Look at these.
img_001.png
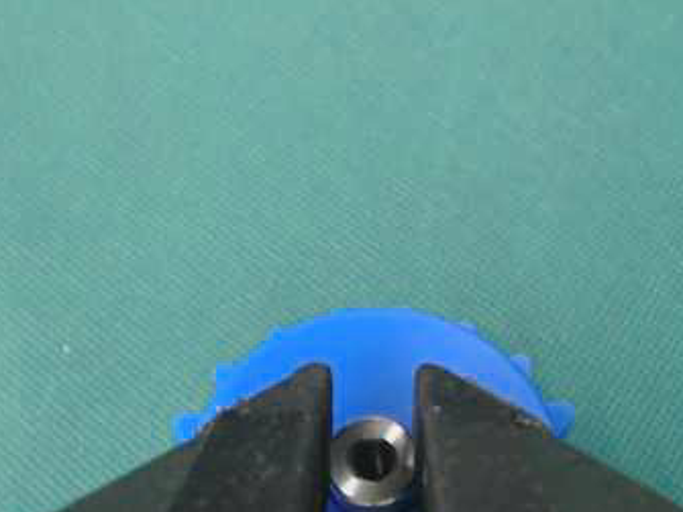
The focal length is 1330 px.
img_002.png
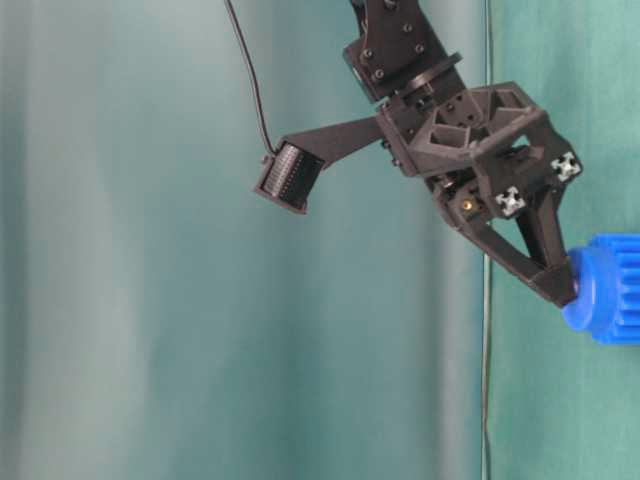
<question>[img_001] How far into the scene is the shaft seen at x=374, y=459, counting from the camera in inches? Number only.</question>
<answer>6.4</answer>
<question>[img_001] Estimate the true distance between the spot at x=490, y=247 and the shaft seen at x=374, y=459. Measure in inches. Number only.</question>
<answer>3.2</answer>
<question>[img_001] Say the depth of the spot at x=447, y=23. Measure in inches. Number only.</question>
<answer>10.4</answer>
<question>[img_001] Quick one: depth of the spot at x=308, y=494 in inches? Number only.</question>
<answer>4.7</answer>
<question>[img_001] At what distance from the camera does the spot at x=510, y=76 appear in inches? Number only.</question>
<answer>10.1</answer>
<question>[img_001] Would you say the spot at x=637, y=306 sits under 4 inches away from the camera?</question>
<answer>No</answer>
